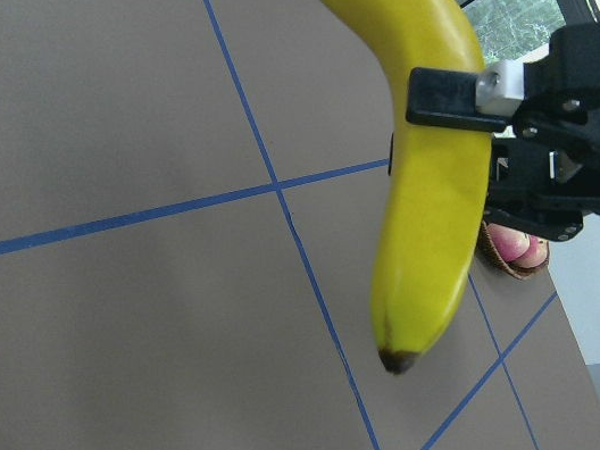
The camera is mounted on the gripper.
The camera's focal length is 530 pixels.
the depth at point x=117, y=77? I need it in centimetres. Answer in a sentence. Point x=117, y=77 appears at a camera distance of 53.9 cm.
I want to know how far point x=523, y=76 is from the camera. I need it in centimetres. Answer in a sentence. The camera sees point x=523, y=76 at a depth of 21.1 cm.
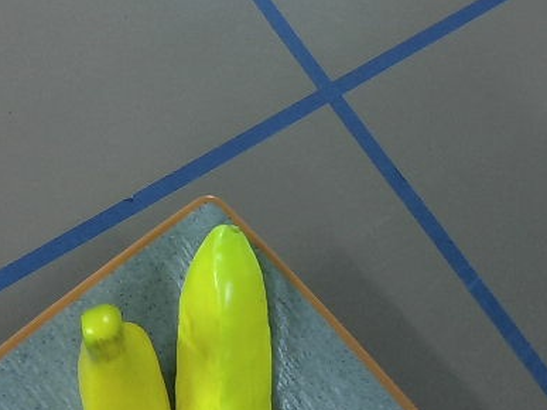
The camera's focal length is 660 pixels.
the depth at point x=279, y=7? I need it in centimetres. Answer in a sentence. Point x=279, y=7 appears at a camera distance of 40.7 cm.
I want to know how far point x=546, y=229 is from the camera. I need it in centimetres. Answer in a sentence. The camera sees point x=546, y=229 at a depth of 38.5 cm.
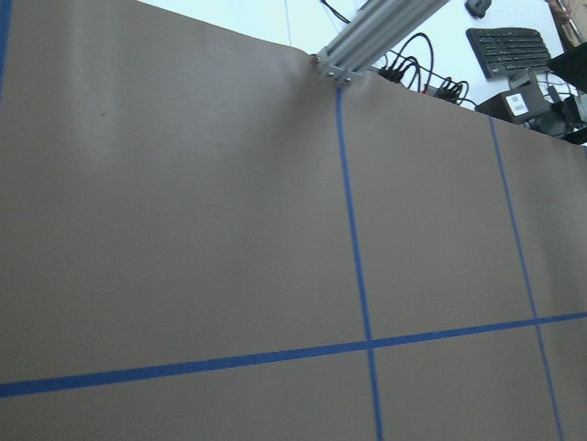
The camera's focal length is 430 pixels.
the depth at point x=10, y=226? I need it in centimetres. Answer in a sentence. Point x=10, y=226 appears at a camera distance of 34.7 cm.
I want to know how far point x=537, y=116 is from the camera. I need it in centimetres. Answer in a sentence. The camera sees point x=537, y=116 at a depth of 106.8 cm.
